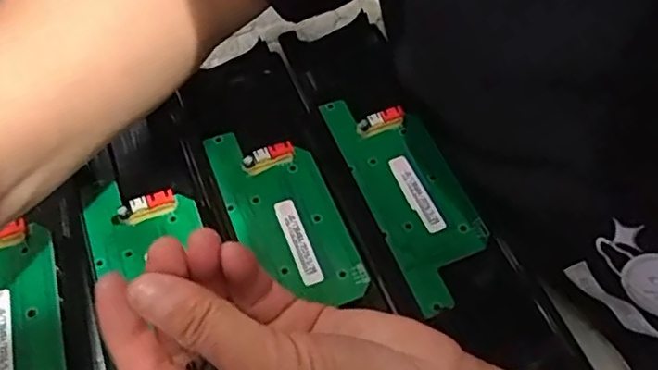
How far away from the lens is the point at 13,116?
19.7cm

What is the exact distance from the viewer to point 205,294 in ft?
0.65

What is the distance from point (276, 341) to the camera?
0.618 ft

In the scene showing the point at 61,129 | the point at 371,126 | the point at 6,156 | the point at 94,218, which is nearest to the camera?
the point at 6,156

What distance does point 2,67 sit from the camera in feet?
0.70

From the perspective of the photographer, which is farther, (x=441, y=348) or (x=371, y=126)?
(x=371, y=126)

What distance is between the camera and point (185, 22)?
0.28 meters

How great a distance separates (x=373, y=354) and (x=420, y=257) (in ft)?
0.39

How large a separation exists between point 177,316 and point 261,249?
0.11 metres

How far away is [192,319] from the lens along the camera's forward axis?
0.19 m

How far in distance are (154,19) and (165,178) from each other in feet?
0.32

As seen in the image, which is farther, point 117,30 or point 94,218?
point 94,218

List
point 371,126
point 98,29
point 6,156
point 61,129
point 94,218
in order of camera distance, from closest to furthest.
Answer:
point 6,156 < point 61,129 < point 98,29 < point 94,218 < point 371,126

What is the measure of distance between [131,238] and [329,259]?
10.0 cm

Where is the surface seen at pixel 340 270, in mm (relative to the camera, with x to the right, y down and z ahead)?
(6, 43, 300)

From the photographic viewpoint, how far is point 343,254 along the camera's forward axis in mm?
304

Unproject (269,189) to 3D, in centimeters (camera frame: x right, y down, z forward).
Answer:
(-3.2, 0.2, 32.4)

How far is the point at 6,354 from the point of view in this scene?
0.886 ft

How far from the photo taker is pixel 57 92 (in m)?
0.21

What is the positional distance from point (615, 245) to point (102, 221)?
236 millimetres

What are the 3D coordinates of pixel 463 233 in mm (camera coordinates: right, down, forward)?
(70, 25, 313)

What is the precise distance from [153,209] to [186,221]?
0.02 meters
